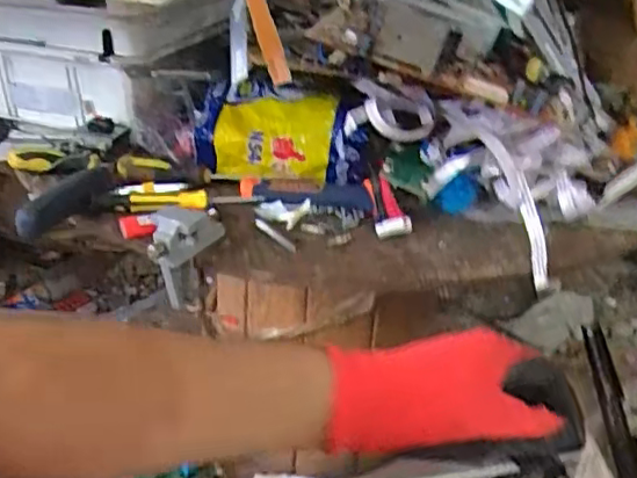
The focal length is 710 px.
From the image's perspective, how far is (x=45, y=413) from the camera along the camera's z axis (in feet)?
1.128

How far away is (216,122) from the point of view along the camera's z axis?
2.132 ft

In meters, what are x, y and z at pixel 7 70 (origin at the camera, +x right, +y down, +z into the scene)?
(-0.322, -0.175, 0.721)

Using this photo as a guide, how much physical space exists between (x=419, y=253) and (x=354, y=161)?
0.113 m

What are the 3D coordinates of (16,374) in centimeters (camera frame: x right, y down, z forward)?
(-14.6, 6.6, 33.8)

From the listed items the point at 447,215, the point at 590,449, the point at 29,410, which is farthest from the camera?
the point at 590,449

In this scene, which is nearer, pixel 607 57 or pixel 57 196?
pixel 57 196

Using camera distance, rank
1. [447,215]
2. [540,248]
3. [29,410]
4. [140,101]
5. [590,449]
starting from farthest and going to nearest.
[590,449], [140,101], [447,215], [540,248], [29,410]

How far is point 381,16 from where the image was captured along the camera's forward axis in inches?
21.40

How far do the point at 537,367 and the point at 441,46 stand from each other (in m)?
0.253

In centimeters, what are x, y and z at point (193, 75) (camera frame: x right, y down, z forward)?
(-11.2, -14.5, 62.9)

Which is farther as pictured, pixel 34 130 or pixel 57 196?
pixel 34 130

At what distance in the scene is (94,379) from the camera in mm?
344

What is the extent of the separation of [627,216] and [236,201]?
0.342 metres

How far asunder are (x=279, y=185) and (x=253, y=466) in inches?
18.94

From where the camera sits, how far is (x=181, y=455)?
0.372 meters

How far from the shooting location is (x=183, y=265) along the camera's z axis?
0.538 meters

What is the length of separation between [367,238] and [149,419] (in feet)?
0.929

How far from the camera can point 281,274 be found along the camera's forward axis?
0.529 meters

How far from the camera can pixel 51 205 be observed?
593 millimetres

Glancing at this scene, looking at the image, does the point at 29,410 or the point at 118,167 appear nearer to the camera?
the point at 29,410

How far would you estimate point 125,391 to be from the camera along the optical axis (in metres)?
0.345

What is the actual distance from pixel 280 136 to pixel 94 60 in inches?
7.60
